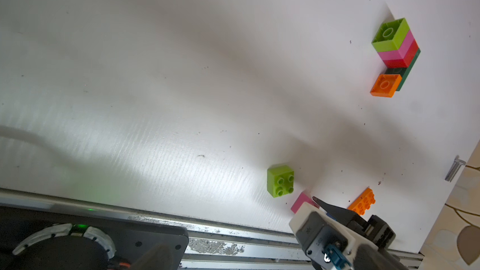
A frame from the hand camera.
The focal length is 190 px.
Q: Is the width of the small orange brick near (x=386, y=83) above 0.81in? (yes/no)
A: Yes
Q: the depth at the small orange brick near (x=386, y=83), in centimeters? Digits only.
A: 29.1
